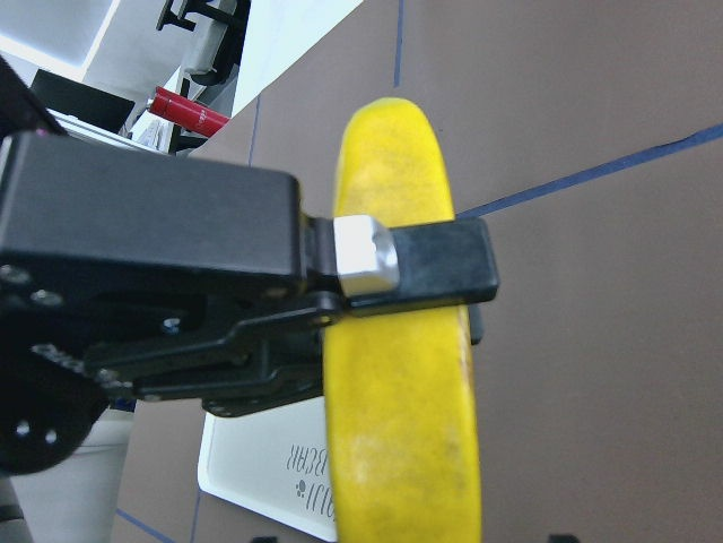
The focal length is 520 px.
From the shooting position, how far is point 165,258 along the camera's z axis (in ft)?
0.308

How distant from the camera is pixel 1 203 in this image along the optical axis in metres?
0.089

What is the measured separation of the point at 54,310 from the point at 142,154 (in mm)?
37

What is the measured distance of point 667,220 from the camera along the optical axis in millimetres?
353

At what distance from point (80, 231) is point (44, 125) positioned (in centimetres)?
6.9

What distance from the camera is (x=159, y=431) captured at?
0.984 metres

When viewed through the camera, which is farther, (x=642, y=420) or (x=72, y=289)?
(x=642, y=420)

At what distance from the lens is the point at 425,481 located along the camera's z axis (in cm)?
11.3

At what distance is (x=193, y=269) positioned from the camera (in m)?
0.096

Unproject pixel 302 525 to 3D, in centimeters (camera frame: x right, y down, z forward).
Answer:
(-6.6, 27.9, 57.0)

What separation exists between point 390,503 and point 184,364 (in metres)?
0.059

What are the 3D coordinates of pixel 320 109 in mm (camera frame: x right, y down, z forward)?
(-65, -244, 794)

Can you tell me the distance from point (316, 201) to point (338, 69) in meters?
0.209

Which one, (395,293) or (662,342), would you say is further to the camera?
(662,342)

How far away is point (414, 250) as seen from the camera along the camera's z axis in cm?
12.7

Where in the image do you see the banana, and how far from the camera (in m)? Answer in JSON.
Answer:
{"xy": [402, 430], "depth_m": 0.118}

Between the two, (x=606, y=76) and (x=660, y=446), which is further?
(x=606, y=76)

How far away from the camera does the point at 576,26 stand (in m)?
0.453
